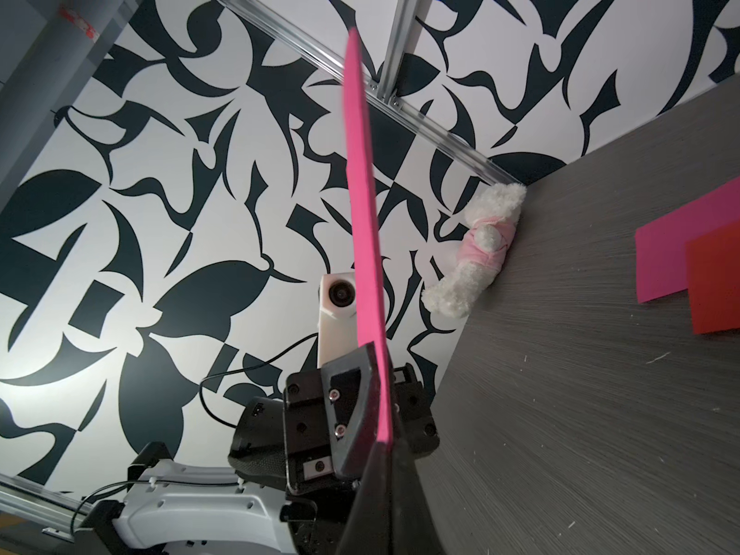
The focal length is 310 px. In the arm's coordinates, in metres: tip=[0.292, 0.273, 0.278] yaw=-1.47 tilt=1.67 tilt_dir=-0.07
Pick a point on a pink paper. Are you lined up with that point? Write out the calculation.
Pink paper: at (730, 206)
Where the gripper would land if lowered straight down: below the image
Offset right in the image ≈ 0.213 m
Offset up in the image ≈ 0.227 m
Image right, in the arm's axes = (cos(yaw), sin(yaw)) = (cos(-1.47), sin(-1.47)) = (0.101, -0.995)
Image up, in the arm's axes = (-sin(yaw), cos(yaw)) = (0.995, 0.101)
Move = offset right × image right + offset up × image up = 0.213 × (0.101, -0.995) + 0.227 × (0.995, 0.101) = (0.247, -0.189) m
Target = tip + move = (0.292, 0.273) + (0.247, -0.189) = (0.539, 0.084) m
Distance to move = √(0.247² + (-0.189)²) = 0.311 m
Lined up (within 0.02 m)? 0.311 ≥ 0.02, so no
